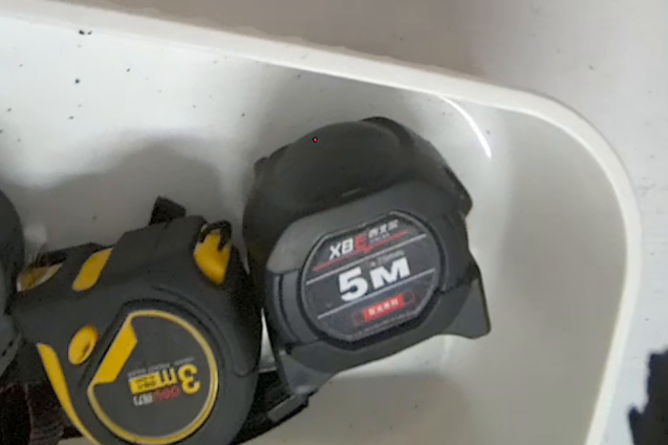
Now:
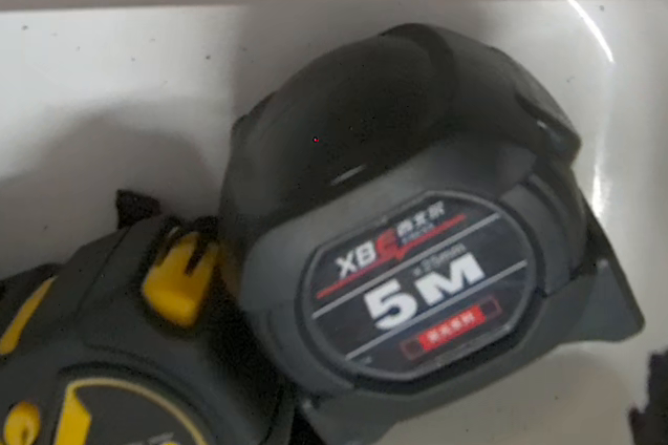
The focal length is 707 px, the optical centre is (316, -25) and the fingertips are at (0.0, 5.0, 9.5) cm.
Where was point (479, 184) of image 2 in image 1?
[421, 212]
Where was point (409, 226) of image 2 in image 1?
[376, 232]
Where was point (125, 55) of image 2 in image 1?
[189, 102]
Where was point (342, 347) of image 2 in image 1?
[317, 310]
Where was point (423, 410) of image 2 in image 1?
[356, 364]
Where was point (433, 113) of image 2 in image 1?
[400, 166]
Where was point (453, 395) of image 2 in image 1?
[375, 355]
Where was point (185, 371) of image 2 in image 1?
[214, 312]
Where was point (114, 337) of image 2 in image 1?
[172, 282]
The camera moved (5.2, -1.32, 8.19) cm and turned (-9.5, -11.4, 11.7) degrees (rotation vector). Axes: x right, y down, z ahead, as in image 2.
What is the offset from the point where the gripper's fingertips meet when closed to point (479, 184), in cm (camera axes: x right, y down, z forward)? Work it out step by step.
Match in image 1: (421, 212)
Lens distortion: small, but non-square pixels can throw off triangulation
Depth by eye ≈ 11.8 cm
Right of the camera ≈ 2.7 cm
Down from the camera ≈ 3.3 cm
Offset = (right, down, depth) - fingertips = (2.7, 3.3, 11.8) - (0.0, 5.0, 9.5) = (2.7, -1.7, 2.3) cm
Between the fingers? no
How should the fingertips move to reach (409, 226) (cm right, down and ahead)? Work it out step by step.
Match in image 1: (376, 232)
Lens distortion: small
With the camera's turn undone = (376, 232) rotated by (9.5, 11.4, -11.7) degrees = (555, 83)
Disparity in x = 555 - 409 = 146 px
Pixels from centre = 555 - 316 = 239 px
Depth = (focal length * move right - pixels from centre * move ahead) / disparity = (707 * 5.2 - 239 * 8.19) / 146 = (3676.4 - 1957.41) / 146 = 1718.99 / 146 = 11.8 cm
Right of the camera ≈ 1.6 cm
Down from the camera ≈ 3.9 cm
Offset = (right, down, depth) - fingertips = (1.6, 3.9, 11.8) - (0.0, 5.0, 9.5) = (1.6, -1.1, 2.3) cm
Between the fingers? no
